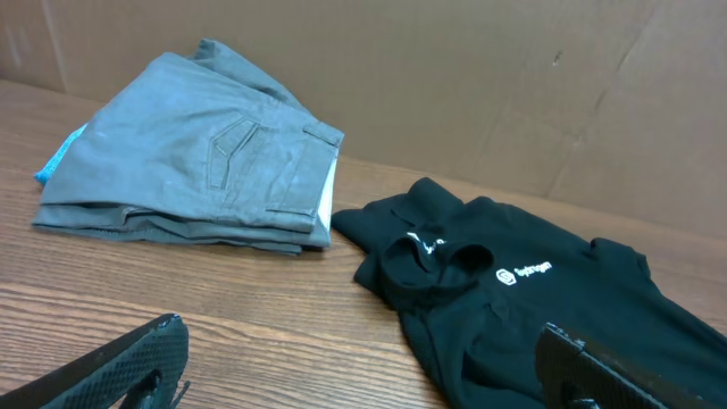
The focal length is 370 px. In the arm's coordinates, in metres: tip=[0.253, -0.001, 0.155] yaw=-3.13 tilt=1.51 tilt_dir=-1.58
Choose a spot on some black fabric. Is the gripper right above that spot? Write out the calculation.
Black fabric: pixel (440, 243)
Spot straight below the gripper: below the picture
Gap right in the picture ≈ 0.113 m
Gap up in the picture ≈ 0.250 m
Picture right, in the arm's axes = (cos(yaw), sin(yaw)) = (cos(-3.13), sin(-3.13)) = (-1.000, -0.012)
Picture up, in the arm's axes = (-sin(yaw), cos(yaw)) = (0.012, -1.000)
Move = gap right × picture right + gap up × picture up = 0.113 × (-1.000, -0.012) + 0.250 × (0.012, -1.000) = (-0.110, -0.251) m
Target = tip + move = (0.253, -0.001) + (-0.110, -0.251) = (0.143, -0.252) m
Length of the move = √((-0.110)² + (-0.251)²) = 0.274 m
Lined up (within 0.02 m)? 0.274 ≥ 0.02, so no
